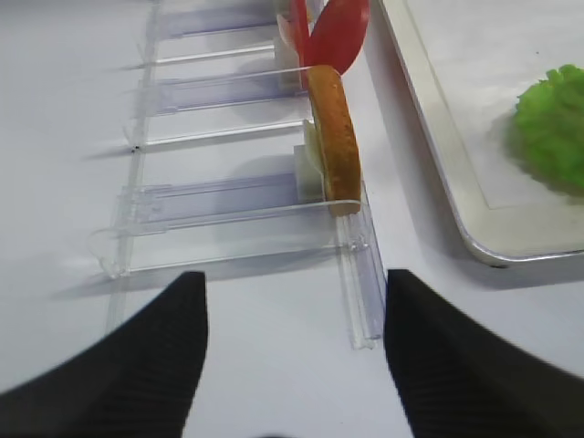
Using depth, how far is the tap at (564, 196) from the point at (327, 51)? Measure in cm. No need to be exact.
Tap not found.

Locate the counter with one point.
(55, 182)

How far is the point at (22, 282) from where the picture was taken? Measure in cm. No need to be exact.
31 centimeters.

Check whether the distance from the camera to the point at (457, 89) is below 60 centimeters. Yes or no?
Yes.

